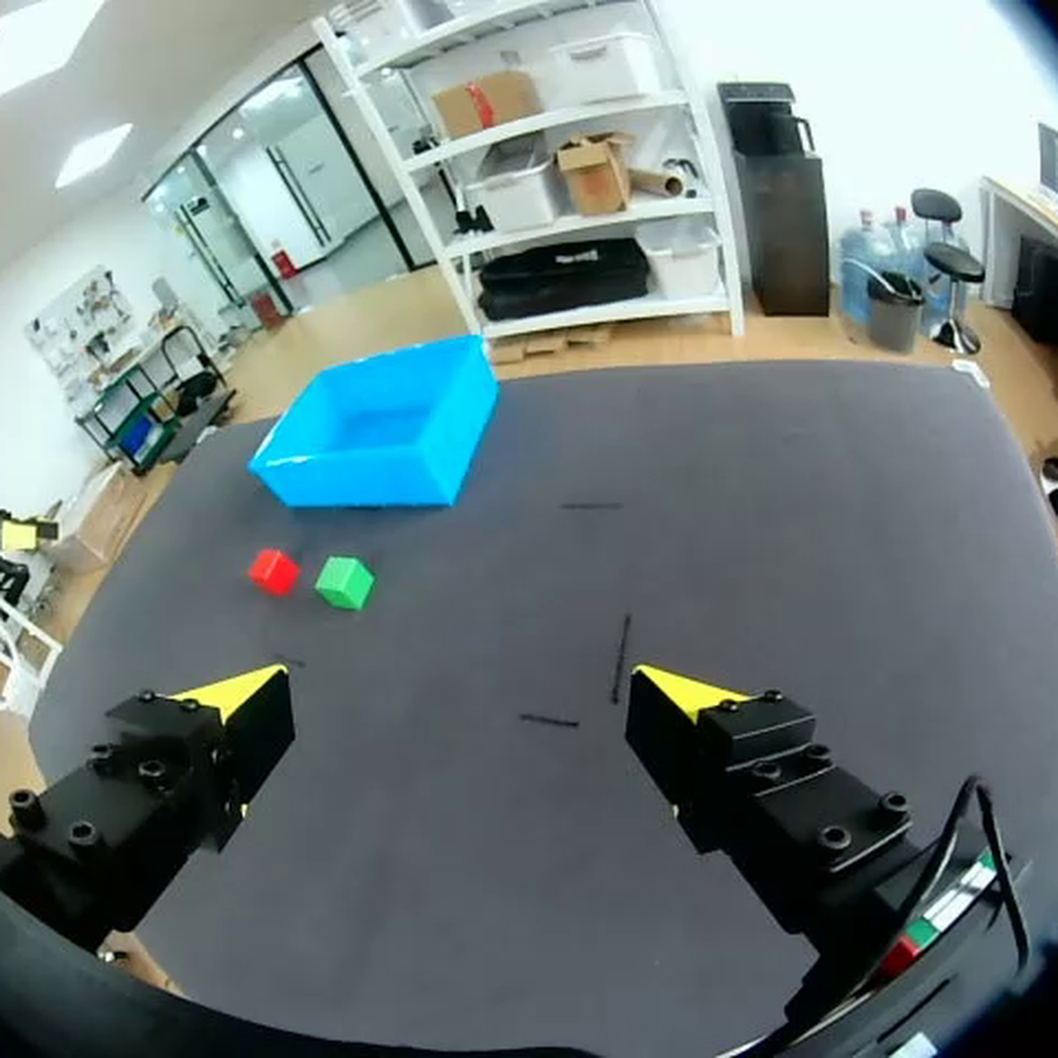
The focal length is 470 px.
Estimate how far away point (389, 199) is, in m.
3.10
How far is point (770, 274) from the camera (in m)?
1.37
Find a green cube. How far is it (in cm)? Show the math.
Position in the image: (347, 585)
Opposite edges: (320, 569), (369, 594)
Size in the image = √((369 - 320)² + (594 - 569)²) = 55 px
Actual size ≈ 4.5 cm
Distance = focal length × actual size / size in the image = 470 × 4.5 / 55 = 38.5 cm
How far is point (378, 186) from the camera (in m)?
3.01
